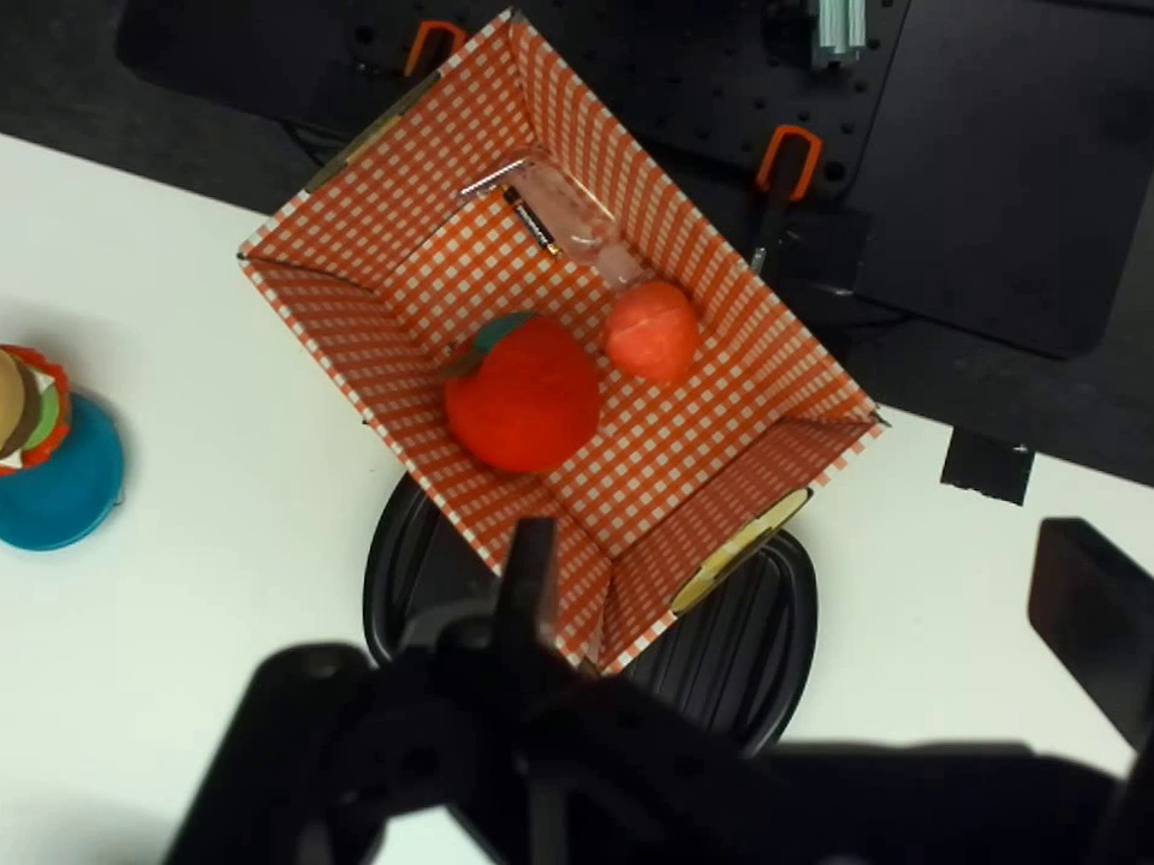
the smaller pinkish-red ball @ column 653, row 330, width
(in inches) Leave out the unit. 1.9
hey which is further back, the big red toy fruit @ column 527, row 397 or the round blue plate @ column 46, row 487 round blue plate
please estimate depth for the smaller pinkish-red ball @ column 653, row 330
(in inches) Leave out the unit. 17.6
